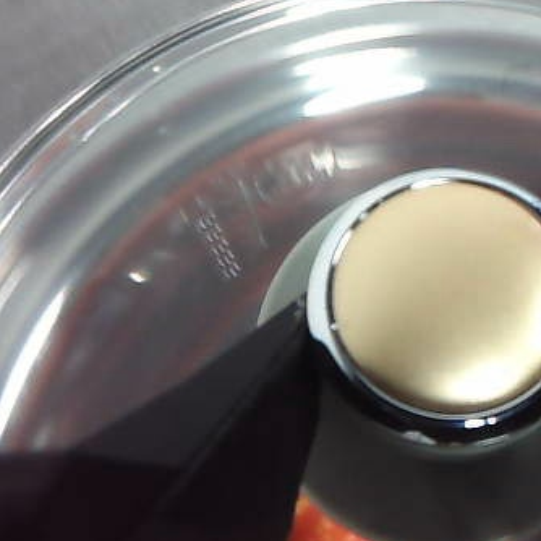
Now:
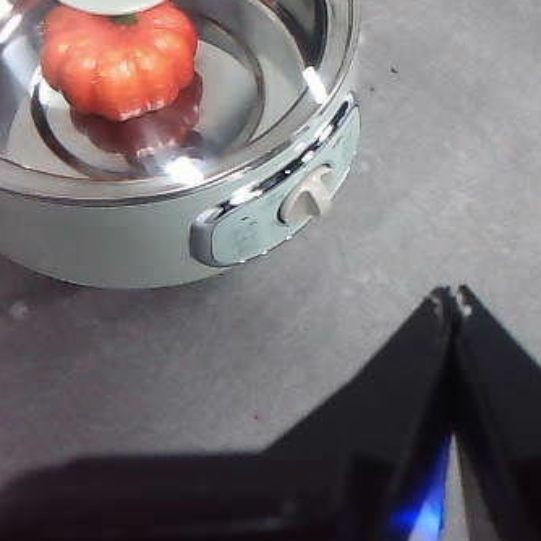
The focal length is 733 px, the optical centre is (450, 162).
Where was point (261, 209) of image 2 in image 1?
out of view
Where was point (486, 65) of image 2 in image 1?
out of view
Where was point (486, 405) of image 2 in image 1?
on the gripper
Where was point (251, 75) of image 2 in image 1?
out of view
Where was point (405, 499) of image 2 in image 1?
on the gripper
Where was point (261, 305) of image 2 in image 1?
out of view
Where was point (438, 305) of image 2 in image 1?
on the gripper
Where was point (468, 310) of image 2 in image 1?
on the gripper
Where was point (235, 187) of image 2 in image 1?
out of view
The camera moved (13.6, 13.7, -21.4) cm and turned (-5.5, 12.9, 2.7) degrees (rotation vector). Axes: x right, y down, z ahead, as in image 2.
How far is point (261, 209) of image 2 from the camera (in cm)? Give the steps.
Same point in image 1: out of view, so can't triangulate
Depth ≈ 38.4 cm
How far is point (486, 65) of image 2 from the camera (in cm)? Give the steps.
Same point in image 1: out of view, so can't triangulate
Depth ≈ 58.5 cm
